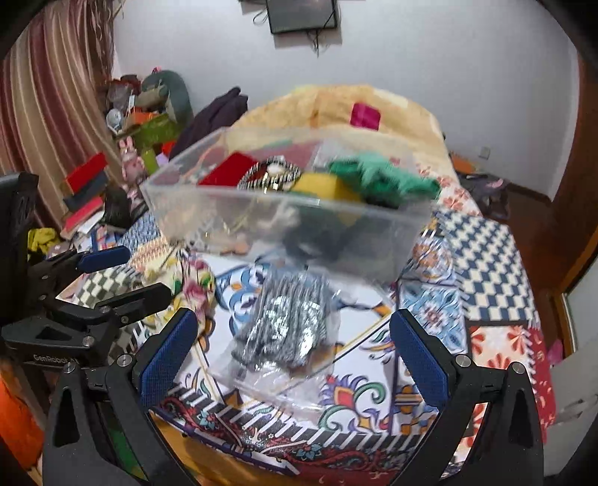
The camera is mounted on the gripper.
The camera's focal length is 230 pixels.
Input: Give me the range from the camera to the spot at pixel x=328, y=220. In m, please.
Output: 0.155 metres.
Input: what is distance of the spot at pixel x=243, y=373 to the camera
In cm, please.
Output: 14.1 centimetres.
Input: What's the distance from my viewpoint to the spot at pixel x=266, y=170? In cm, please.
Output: 22.6 centimetres.
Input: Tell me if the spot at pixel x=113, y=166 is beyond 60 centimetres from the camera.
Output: Yes.
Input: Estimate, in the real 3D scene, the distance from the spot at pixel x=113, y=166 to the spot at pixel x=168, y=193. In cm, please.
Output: 177.4 centimetres.
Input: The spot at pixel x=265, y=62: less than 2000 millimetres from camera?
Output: Yes.
